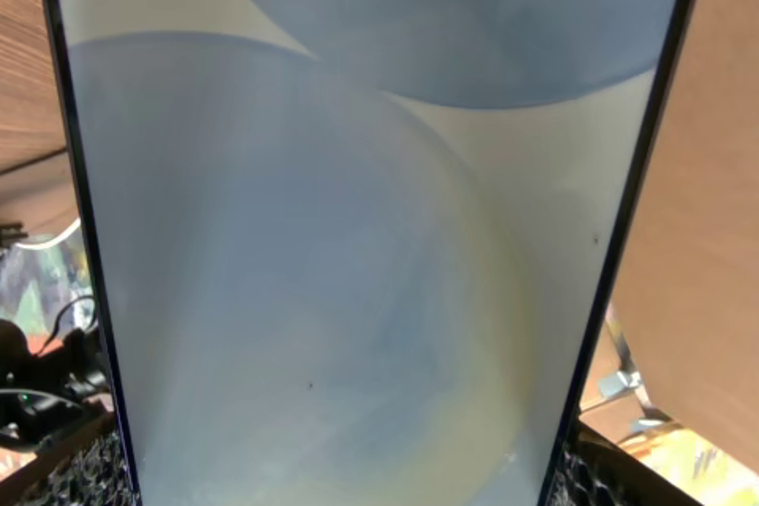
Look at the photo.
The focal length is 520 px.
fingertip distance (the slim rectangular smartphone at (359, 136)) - 6 cm.
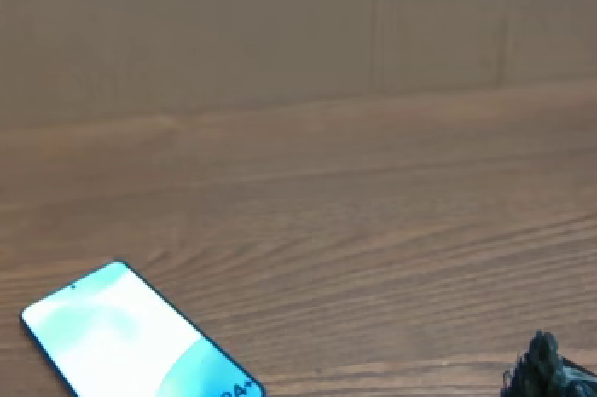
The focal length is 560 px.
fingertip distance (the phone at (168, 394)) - 21 cm.
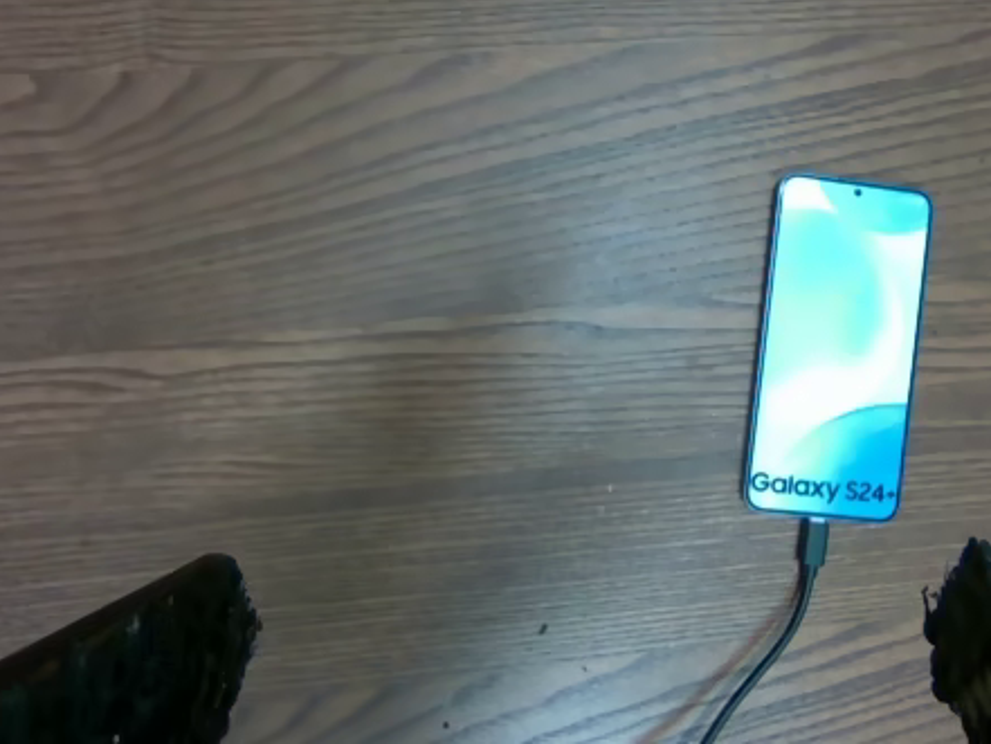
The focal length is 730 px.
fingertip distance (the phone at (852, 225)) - 28 cm.
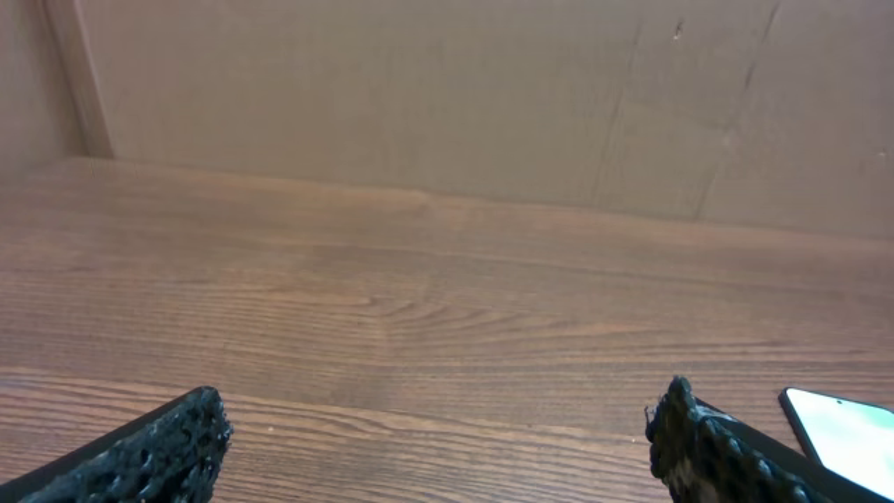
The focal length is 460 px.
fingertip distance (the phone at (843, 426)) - 36 cm.
